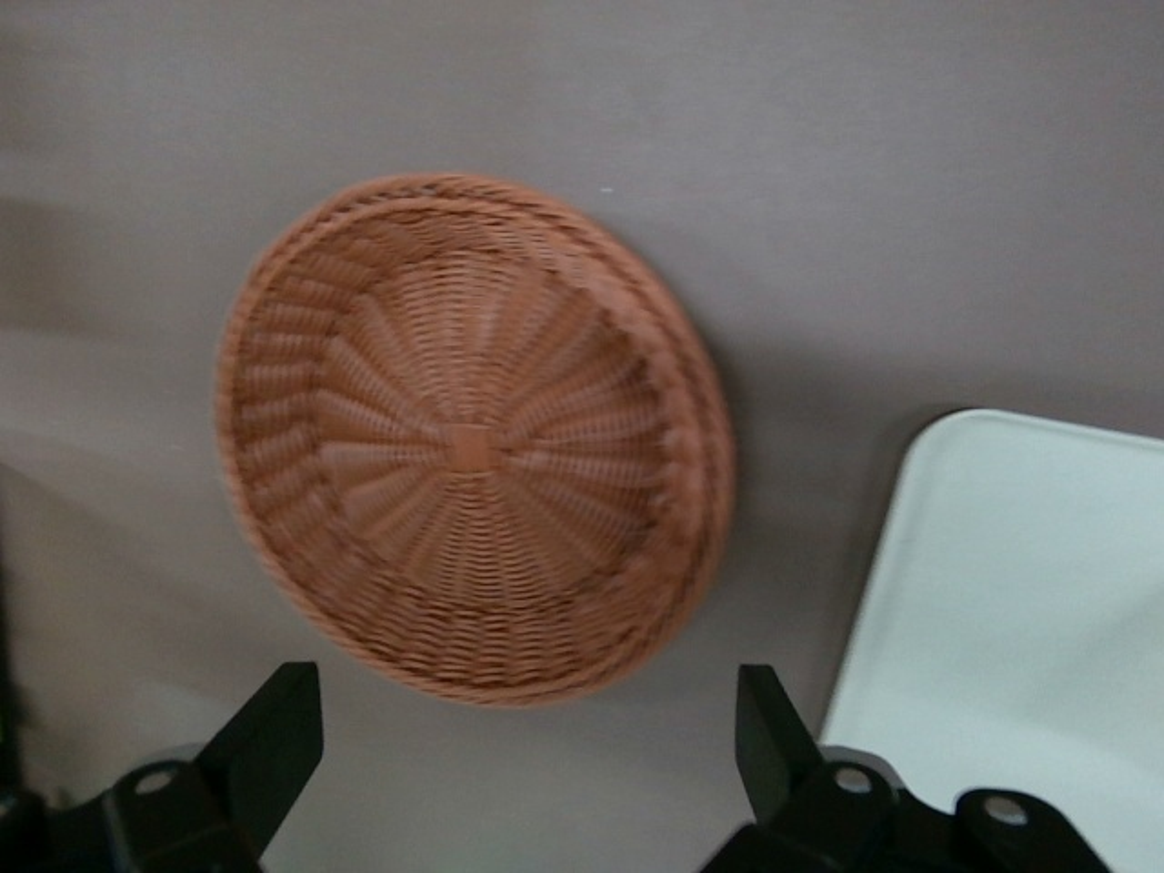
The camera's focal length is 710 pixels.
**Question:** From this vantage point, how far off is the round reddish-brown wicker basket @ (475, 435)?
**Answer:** The depth is 40.9 centimetres.

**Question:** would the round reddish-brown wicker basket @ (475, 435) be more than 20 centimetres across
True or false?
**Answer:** true

